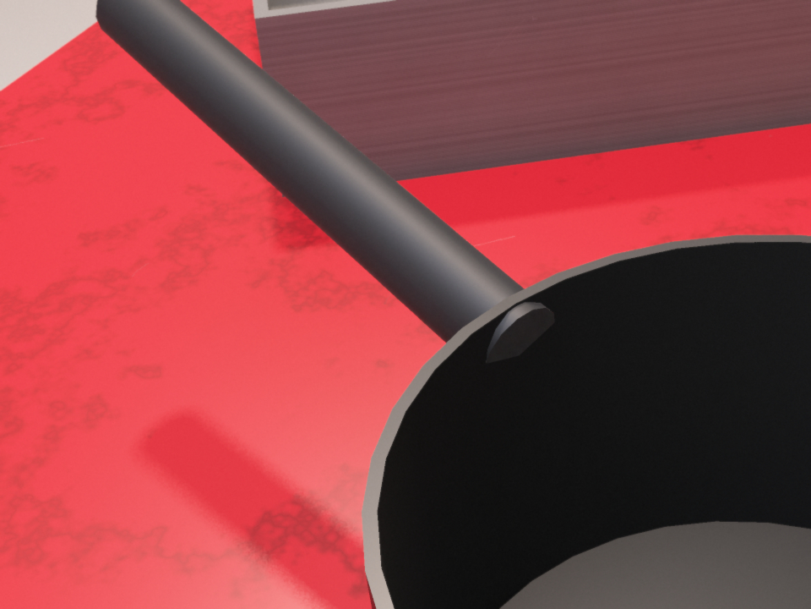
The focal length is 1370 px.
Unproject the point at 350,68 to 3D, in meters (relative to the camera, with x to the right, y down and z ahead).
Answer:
(-0.020, -0.086, 0.500)

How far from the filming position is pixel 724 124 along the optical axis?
537mm

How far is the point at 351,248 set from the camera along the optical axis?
1.101ft

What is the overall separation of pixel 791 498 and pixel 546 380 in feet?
0.28

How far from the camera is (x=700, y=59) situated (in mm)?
518

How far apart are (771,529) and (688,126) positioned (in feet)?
0.69

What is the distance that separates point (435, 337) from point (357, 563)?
10.0cm

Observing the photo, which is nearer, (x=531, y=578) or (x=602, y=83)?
(x=531, y=578)

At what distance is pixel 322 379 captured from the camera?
44.0 centimetres

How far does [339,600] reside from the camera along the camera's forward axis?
36.7cm

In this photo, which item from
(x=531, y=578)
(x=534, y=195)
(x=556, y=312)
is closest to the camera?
(x=556, y=312)

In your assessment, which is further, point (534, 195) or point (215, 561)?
point (534, 195)

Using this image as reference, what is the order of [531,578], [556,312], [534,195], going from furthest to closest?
[534,195], [531,578], [556,312]

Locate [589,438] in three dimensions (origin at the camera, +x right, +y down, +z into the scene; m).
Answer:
(0.046, 0.034, 0.345)

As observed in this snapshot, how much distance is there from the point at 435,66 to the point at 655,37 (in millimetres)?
83

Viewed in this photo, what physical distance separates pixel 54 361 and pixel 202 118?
126mm

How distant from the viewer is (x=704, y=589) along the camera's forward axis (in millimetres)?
355

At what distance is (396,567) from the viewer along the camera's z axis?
28.2cm

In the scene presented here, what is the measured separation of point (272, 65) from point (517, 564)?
0.732 feet

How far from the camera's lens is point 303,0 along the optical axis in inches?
26.11

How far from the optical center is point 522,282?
47.3 cm

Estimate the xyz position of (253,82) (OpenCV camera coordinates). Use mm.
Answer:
(-40, -59, 363)

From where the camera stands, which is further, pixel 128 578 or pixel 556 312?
pixel 128 578
